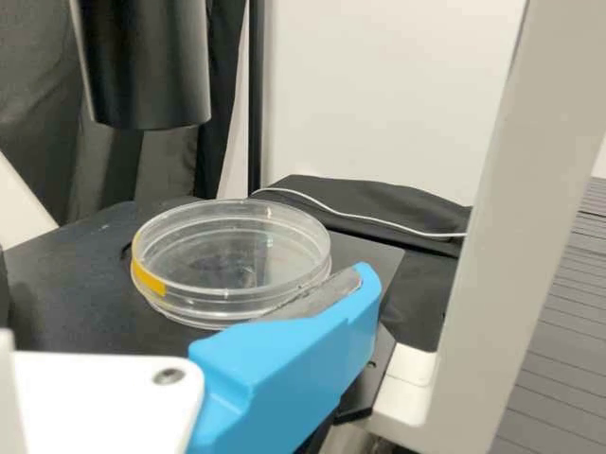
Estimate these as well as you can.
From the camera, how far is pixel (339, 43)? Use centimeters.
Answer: 75.0 cm
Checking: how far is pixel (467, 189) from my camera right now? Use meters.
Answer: 0.740 m
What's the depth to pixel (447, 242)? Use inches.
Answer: 25.1 in
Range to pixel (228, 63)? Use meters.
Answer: 0.822 m
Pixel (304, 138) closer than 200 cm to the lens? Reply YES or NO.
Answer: YES
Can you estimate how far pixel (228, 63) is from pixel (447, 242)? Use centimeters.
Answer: 52.5 cm
